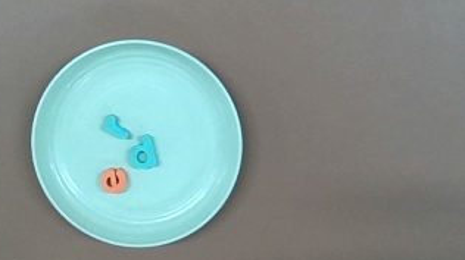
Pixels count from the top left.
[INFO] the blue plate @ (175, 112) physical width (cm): 20
